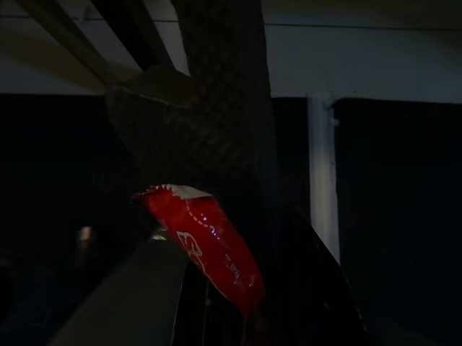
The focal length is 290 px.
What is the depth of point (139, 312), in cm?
8.5
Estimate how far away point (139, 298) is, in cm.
9.4
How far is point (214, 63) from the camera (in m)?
0.068
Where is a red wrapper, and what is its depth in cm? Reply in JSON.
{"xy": [206, 246], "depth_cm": 5.9}
